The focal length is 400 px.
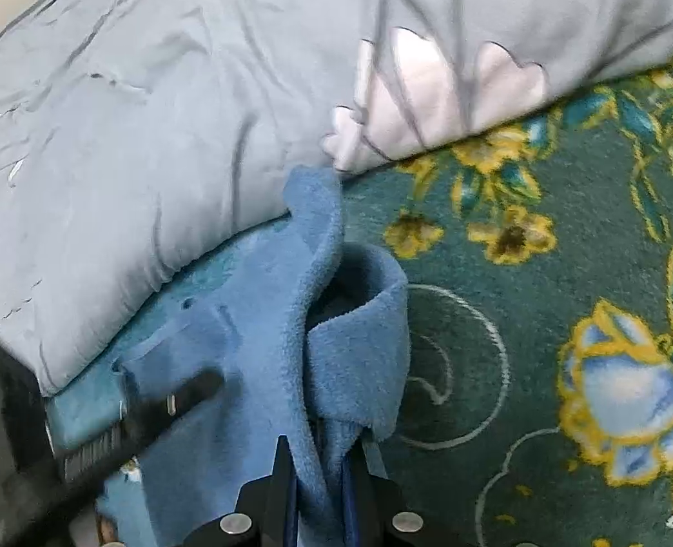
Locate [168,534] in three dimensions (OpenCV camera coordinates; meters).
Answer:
(-0.106, 0.160, 0.192)

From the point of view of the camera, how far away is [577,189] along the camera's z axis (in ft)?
0.581

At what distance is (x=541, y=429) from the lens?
165mm

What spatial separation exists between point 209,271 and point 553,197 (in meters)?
0.227

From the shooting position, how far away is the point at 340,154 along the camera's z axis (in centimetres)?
21.7

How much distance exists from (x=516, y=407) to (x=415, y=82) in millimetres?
175

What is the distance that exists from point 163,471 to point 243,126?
0.725 feet

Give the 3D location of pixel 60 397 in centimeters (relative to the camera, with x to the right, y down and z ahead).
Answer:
(-33.5, 13.7, 37.7)

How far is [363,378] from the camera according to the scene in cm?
11.0

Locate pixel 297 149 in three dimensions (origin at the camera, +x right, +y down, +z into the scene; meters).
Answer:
(-0.022, -0.074, 0.227)

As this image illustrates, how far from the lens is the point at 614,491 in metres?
0.135

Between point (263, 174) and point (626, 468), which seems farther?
point (263, 174)

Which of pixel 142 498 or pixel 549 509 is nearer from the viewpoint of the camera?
pixel 549 509

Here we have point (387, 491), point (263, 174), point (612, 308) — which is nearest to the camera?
point (387, 491)

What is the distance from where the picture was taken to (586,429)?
6.02 inches

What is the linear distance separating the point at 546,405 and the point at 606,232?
0.093 metres

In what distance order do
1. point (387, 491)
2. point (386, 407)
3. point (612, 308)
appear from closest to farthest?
1. point (387, 491)
2. point (386, 407)
3. point (612, 308)

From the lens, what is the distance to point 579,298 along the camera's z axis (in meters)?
0.169

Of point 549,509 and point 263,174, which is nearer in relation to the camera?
point 549,509

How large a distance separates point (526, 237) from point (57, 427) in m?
0.532

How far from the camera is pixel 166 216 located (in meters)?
0.261

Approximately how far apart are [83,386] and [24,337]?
0.125 metres

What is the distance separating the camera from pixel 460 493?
6.96 inches
